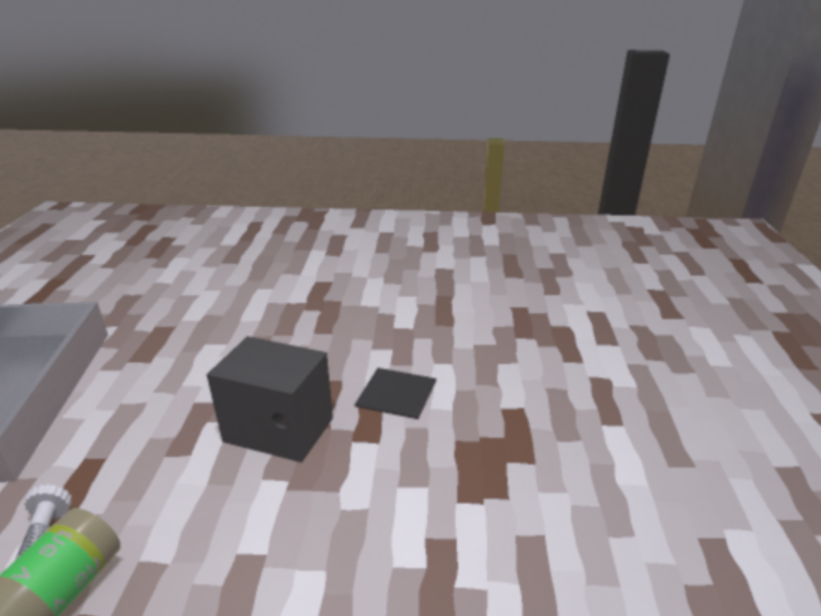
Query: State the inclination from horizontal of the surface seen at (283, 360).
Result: 0°
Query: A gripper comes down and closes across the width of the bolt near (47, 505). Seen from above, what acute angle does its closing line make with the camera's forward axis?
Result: 80°
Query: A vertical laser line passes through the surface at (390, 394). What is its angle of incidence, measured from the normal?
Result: 0°
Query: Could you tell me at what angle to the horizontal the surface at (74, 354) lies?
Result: 90°
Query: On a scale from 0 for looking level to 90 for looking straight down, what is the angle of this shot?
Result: 30°
